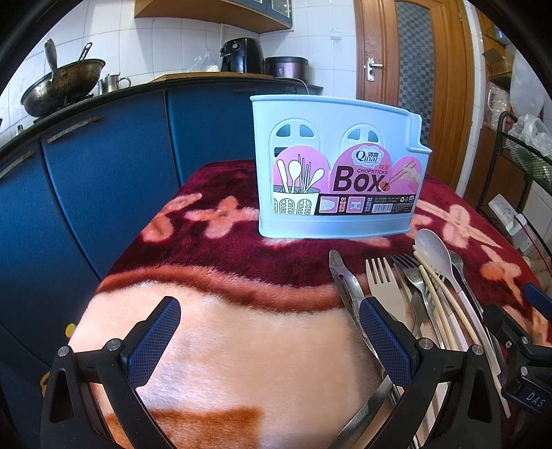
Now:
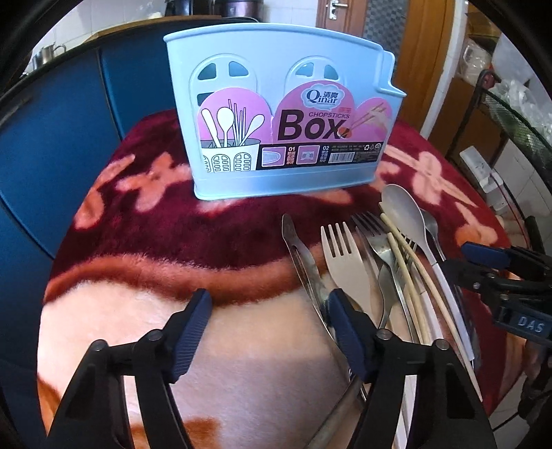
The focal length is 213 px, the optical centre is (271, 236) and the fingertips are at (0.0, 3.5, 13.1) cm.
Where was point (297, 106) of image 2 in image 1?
[348, 163]
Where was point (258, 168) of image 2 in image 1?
[316, 213]
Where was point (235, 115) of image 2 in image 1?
[302, 167]
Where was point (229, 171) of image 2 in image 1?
[292, 214]
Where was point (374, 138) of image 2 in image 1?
[407, 191]
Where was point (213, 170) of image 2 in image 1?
[280, 212]
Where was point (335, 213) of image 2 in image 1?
[377, 254]
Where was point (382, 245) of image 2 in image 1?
[415, 275]
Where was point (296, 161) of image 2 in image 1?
[346, 209]
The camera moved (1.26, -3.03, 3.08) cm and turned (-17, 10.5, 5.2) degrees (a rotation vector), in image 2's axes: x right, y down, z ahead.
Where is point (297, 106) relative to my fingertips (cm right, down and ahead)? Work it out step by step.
In image 1: (348, 163)
Lens distortion: too large to triangulate
Depth ≈ 12.5 cm
Right of the camera ≈ 1.7 cm
Down from the camera ≈ -8.8 cm
Offset = (right, down, depth) - fingertips = (1.7, -8.8, 12.5) - (0.0, 3.5, 13.1) = (1.7, -12.3, -0.6) cm
If I closed now, would that point be between the fingertips? no
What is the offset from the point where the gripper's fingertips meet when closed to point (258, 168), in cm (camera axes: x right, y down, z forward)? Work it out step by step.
In image 1: (316, 213)
Lens distortion: too large to triangulate
Depth ≈ 16.4 cm
Right of the camera ≈ -1.0 cm
Down from the camera ≈ -5.5 cm
Offset = (right, down, depth) - fingertips = (-1.0, -5.5, 16.4) - (0.0, 3.5, 13.1) = (-1.0, -9.0, 3.3) cm
If I closed now, would that point be between the fingertips? no
